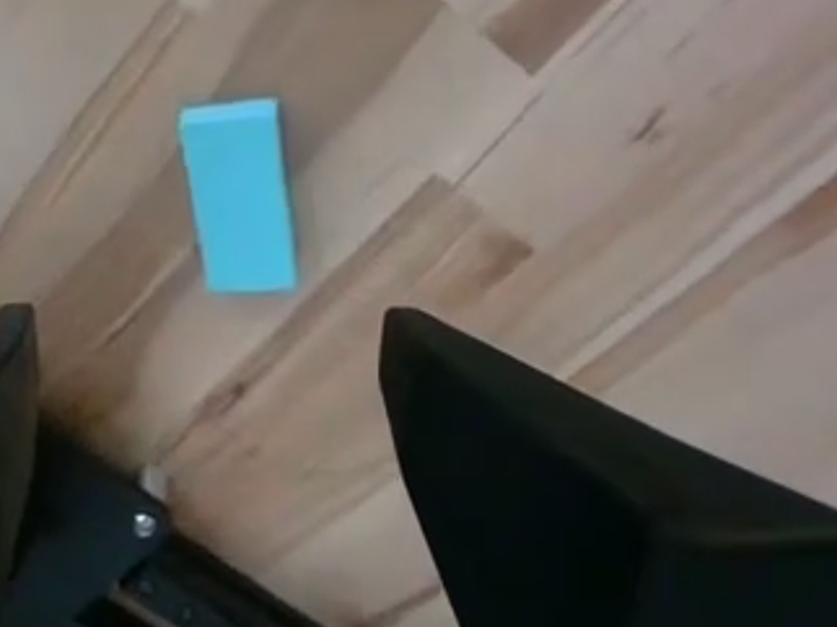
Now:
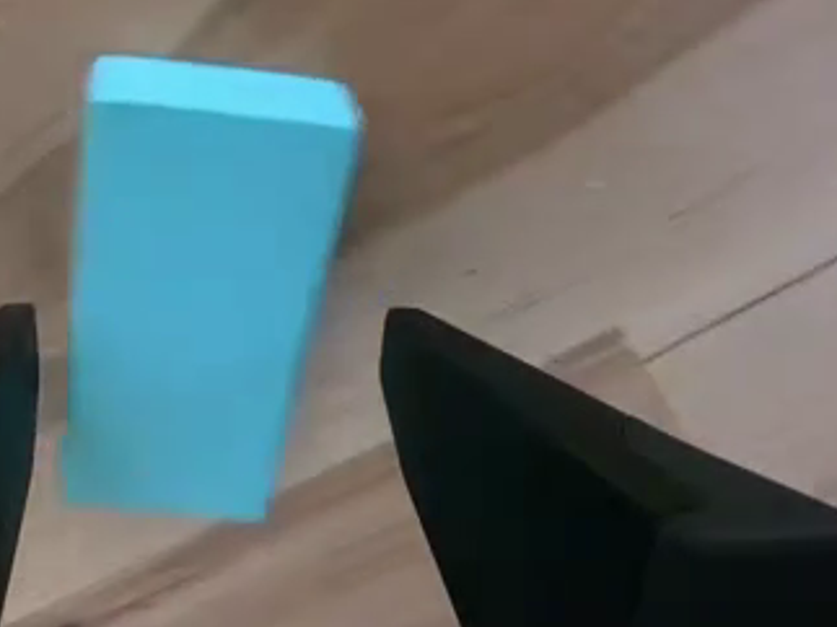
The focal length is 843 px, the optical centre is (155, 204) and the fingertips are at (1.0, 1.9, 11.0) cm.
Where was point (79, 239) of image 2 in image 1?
[191, 186]
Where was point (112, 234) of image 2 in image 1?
[202, 173]
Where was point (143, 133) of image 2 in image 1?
[202, 132]
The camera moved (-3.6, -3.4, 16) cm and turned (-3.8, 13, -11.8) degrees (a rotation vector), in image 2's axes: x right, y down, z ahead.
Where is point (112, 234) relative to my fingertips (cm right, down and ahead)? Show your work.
In image 1: (202, 173)
Lens distortion: small
With the camera's turn undone = (202, 173) rotated by (3.8, -13, 11.8) degrees = (22, 107)
Disparity in y = 107 − 234 = -127 px
Pixels from centre = 107 − 204 = -97 px
Depth = (focal length × move down − pixels from centre × move ahead) / disparity = (843 × (-3.4) − (-97) × 16) / (-127) = (-2866.2 − (-1552)) / (-127) = -1314.2 / (-127) = 10.3 cm
Right of the camera = (x − centre x) × depth / focal length = (112 − 155) × 10.3 / 843 = -0.5 cm
Down from the camera = (y − centre y) × depth / focal length = (234 − 204) × 10.3 / 843 = 0.4 cm
From the fingertips = (right, down, depth) − fingertips = (-0.5, 0.4, 10.3) − (1.0, 1.9, 11.0) = (-1.5, -1.5, -0.7) cm
Between the fingers? maybe
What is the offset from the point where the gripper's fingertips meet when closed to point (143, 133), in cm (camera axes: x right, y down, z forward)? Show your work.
In image 1: (202, 132)
Lens distortion: small
With the camera's turn undone = (202, 132) rotated by (3.8, -13, 11.8) degrees = (30, 66)
Disparity in x = 30 − 143 = -113 px
Pixels from centre = 30 − 155 = -125 px
Depth = (focal length × move right − pixels from centre × move ahead) / disparity = (843 × (-3.6) − (-125) × 16) / (-113) = (-3034.8 − (-2000)) / (-113) = -1034.8 / (-113) = 9.2 cm
Right of the camera = (x − centre x) × depth / focal length = (143 − 155) × 9.2 / 843 = -0.1 cm
Down from the camera = (y − centre y) × depth / focal length = (133 − 204) × 9.2 / 843 = -0.8 cm
From the fingertips = (right, down, depth) − fingertips = (-0.1, -0.8, 9.2) − (1.0, 1.9, 11.0) = (-1.1, -2.7, -1.8) cm
Between the fingers? no
